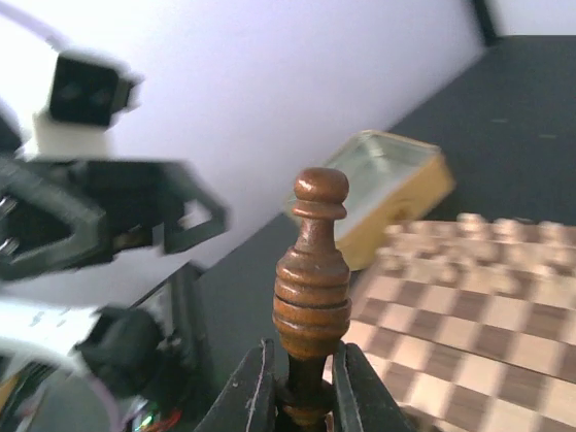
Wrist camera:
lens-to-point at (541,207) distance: 415 mm.
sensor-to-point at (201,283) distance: 716 mm.
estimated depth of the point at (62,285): 742 mm.
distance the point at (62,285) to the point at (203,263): 260 mm.
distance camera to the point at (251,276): 637 mm.
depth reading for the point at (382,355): 368 mm.
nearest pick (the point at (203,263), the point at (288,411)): The point at (288,411).
